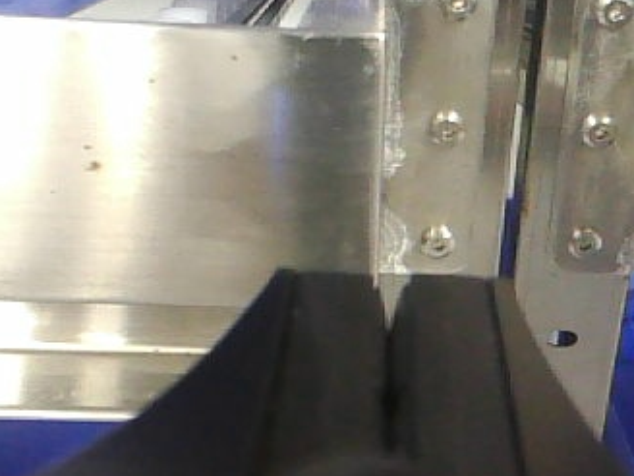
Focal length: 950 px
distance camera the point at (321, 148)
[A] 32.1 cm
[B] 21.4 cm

[B] 21.4 cm

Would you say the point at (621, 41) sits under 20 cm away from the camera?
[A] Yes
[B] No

[B] No

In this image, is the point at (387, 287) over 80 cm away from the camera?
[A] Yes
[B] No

[B] No

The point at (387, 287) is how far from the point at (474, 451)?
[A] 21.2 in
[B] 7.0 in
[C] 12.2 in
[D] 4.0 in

[C] 12.2 in

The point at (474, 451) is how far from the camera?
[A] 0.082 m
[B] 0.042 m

[A] 0.082 m

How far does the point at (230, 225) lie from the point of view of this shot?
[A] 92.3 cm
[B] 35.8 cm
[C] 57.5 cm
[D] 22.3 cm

[D] 22.3 cm

